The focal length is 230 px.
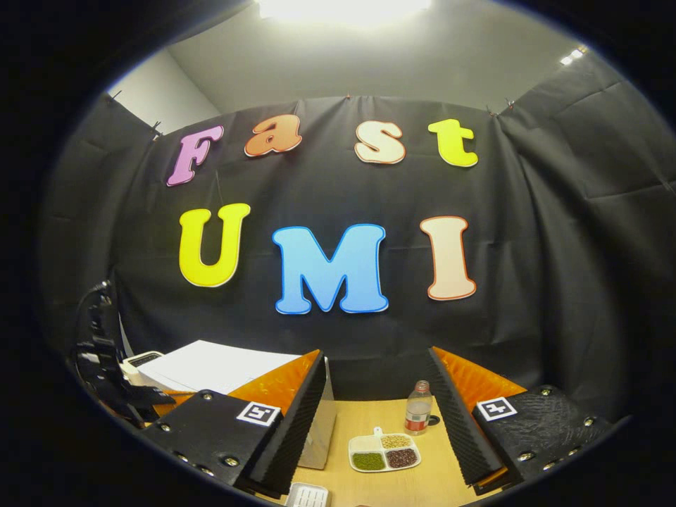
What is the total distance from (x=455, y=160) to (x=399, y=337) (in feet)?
2.398

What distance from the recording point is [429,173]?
26.90 inches

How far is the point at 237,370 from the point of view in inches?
15.80

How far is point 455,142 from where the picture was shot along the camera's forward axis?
2.246 feet

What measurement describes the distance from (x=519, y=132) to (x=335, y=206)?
82.5 centimetres

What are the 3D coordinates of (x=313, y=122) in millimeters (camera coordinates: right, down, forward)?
(-115, -560, 716)

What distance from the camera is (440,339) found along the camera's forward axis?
2.016 feet

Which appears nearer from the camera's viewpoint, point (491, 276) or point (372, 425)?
point (372, 425)

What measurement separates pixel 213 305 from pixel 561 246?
114.9 centimetres

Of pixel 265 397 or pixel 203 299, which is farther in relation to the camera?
pixel 203 299

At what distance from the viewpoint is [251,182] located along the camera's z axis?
0.693 metres

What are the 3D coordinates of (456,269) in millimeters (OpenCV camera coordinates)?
(369, 56, 635)

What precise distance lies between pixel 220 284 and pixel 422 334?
2.205 ft

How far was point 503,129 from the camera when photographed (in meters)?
0.625

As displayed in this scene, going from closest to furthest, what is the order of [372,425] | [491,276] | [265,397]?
[265,397], [372,425], [491,276]

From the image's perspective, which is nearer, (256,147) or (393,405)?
(393,405)

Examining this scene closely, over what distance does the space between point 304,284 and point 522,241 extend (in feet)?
2.424

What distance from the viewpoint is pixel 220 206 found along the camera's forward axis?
687 millimetres

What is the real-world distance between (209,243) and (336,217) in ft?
1.447

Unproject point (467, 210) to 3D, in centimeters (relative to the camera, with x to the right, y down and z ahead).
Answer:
(42.9, -16.7, 65.3)

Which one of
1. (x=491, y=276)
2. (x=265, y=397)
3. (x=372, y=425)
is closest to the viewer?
(x=265, y=397)

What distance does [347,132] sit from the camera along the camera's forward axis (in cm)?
71.2

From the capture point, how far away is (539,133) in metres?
0.448
